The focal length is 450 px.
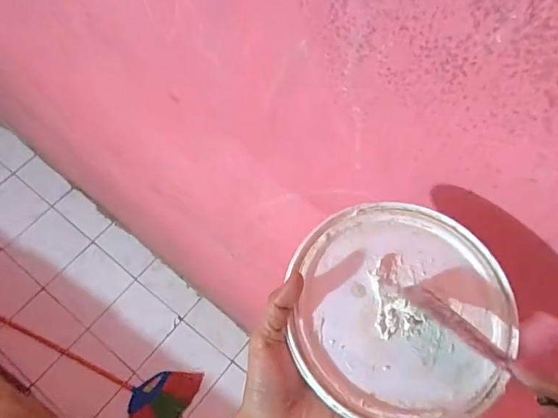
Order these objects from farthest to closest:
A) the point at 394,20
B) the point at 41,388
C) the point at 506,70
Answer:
1. the point at 41,388
2. the point at 394,20
3. the point at 506,70

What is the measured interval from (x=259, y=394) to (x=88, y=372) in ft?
6.824

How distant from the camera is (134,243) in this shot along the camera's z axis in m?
2.320

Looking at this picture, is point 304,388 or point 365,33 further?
point 365,33

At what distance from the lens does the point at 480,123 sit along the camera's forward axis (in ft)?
1.215

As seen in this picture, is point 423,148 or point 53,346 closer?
point 423,148

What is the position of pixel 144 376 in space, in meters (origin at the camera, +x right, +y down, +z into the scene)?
(-0.614, 0.766, 2.059)

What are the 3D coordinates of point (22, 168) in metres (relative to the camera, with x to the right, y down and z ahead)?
(-1.375, -0.214, 2.444)

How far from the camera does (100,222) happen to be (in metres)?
2.405

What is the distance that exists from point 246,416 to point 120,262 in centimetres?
212.3

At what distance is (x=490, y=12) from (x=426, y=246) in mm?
179

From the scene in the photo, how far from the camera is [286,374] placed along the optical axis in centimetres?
32.4

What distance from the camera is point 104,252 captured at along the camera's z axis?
2.328 m

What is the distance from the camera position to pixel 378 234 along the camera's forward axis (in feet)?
1.251

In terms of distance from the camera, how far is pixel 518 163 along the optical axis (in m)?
0.372

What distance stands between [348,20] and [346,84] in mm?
70

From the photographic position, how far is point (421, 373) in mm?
333

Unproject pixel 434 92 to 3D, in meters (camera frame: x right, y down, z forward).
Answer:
(0.130, -0.097, 0.379)

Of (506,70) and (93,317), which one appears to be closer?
(506,70)

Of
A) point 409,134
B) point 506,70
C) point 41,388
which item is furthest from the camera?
point 41,388

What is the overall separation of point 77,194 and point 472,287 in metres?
2.435

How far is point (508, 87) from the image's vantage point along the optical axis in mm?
330

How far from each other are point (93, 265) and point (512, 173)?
7.464ft
